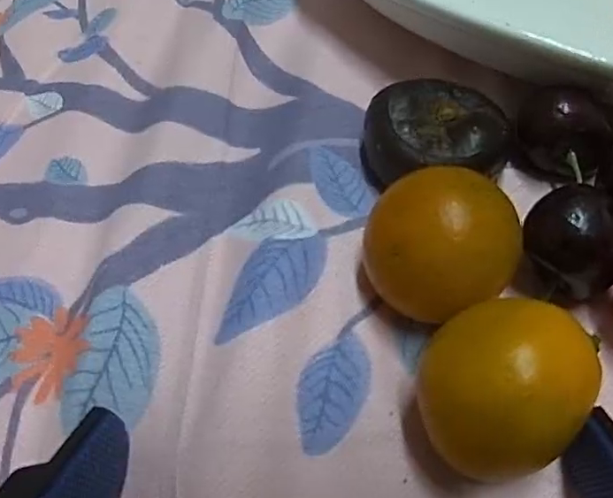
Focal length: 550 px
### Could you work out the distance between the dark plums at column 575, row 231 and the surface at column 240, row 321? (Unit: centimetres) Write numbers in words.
Eight centimetres

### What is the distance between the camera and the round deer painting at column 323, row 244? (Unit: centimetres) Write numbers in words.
Not in view

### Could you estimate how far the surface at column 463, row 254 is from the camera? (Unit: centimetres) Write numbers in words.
Eleven centimetres

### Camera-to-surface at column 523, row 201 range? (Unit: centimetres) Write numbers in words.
Fifteen centimetres

